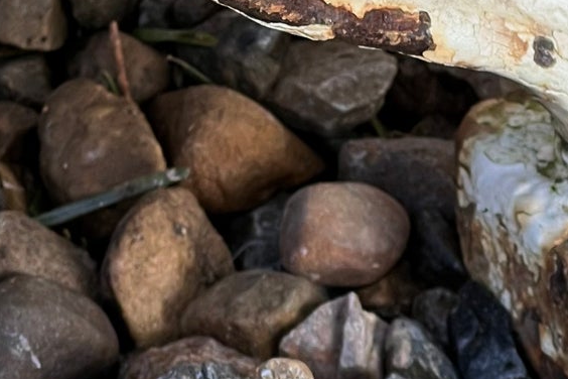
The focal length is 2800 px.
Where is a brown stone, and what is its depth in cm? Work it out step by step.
Location: (230, 147)
Edge pixels: (152, 107), (304, 182)
Size in pixels = √((304 − 152)² + (182 − 107)²) = 169 px
True size ≈ 2.2 cm
Depth = focal length × true size ÷ size in pixels = 2800 × 2.2 ÷ 169 = 36.4 cm
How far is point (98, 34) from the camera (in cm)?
39.3
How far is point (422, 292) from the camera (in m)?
0.357
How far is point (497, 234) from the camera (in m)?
0.343
